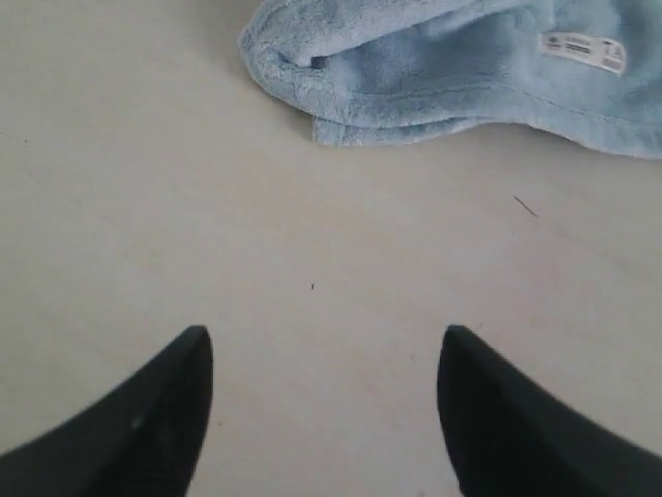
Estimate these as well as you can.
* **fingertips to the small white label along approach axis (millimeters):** 257
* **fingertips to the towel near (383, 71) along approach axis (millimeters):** 275
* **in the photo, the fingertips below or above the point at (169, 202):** below
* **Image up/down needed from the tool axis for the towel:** up
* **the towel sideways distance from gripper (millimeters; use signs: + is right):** +42
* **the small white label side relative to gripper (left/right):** right
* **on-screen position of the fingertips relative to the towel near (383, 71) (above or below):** below
